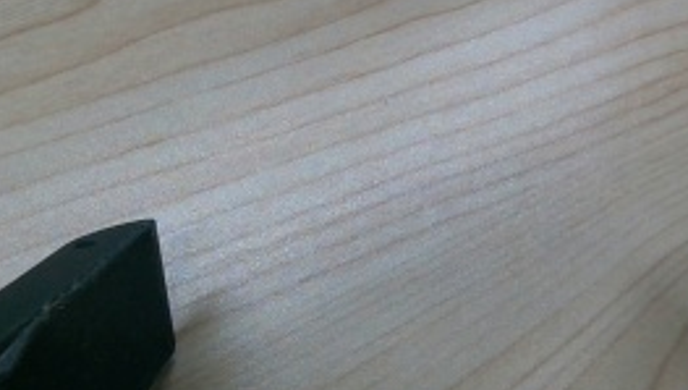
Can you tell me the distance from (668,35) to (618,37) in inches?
0.45

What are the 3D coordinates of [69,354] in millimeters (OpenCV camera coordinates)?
(-31, 18, 65)

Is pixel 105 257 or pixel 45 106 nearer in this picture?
pixel 105 257

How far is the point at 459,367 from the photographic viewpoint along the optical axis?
92 millimetres

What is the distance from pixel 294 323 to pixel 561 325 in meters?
0.05

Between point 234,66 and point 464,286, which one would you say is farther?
point 234,66

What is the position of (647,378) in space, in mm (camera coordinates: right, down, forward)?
(51, 31, 88)

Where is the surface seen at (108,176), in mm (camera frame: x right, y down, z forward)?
(-45, -3, 114)

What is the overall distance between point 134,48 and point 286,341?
2.91 inches

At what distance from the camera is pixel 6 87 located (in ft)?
0.41

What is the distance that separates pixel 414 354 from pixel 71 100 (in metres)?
0.09

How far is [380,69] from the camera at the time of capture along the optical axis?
123mm

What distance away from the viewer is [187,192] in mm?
111

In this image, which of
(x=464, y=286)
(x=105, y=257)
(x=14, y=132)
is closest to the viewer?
(x=105, y=257)

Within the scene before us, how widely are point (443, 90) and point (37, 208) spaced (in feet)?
0.27

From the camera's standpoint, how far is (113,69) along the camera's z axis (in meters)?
0.13

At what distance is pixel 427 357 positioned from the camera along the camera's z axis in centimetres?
9.3

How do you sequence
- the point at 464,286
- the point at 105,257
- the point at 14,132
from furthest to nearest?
1. the point at 14,132
2. the point at 464,286
3. the point at 105,257

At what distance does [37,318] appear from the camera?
6.2 cm

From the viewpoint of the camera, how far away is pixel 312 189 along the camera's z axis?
0.11 meters

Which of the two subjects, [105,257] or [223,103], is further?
[223,103]

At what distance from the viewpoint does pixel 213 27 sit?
0.429 ft

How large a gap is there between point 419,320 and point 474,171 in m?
0.03
